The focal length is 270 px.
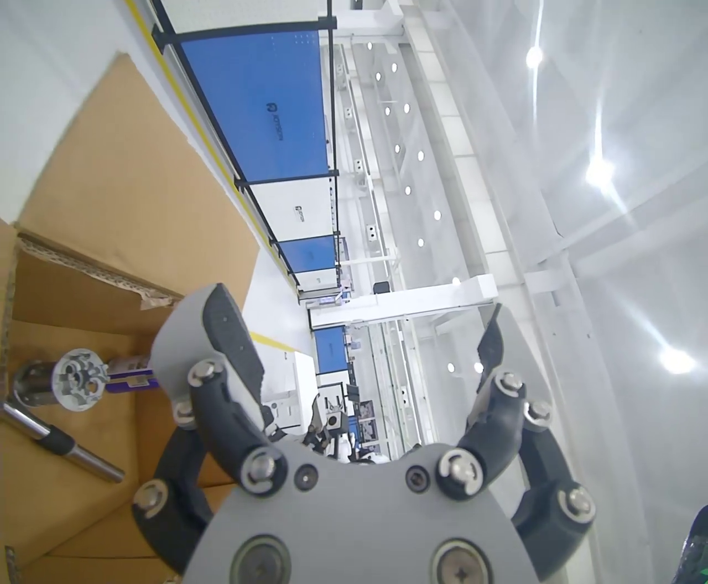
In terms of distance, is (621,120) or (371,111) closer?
(621,120)

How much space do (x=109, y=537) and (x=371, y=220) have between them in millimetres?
7239

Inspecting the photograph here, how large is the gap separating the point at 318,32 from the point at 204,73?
85.0 cm

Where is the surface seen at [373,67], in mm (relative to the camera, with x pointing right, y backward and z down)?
(316, -7328, -6429)

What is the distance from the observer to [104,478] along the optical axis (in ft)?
0.927

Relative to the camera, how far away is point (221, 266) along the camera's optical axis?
1.026 feet

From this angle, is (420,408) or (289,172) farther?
(420,408)

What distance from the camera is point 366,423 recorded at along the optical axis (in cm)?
695.8

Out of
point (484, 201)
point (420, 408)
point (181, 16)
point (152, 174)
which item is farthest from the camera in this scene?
point (420, 408)

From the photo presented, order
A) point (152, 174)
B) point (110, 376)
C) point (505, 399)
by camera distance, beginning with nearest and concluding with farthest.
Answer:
point (505, 399), point (152, 174), point (110, 376)

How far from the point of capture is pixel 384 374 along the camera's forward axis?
288.50 inches

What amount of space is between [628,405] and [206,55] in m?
5.797

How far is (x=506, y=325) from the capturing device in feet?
0.335

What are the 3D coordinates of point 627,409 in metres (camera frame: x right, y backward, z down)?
(3.574, -3.276, 1.597)

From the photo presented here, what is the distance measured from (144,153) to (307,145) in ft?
8.800

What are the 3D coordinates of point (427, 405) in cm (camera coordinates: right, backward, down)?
(163.5, -657.5, 286.0)

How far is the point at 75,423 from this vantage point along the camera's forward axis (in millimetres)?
267

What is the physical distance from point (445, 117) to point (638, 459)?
21.509 feet

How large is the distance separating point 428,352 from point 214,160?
611.1 cm

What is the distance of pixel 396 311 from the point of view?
5.872 metres

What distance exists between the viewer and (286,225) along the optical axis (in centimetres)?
370.1

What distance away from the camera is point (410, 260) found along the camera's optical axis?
6.833 m
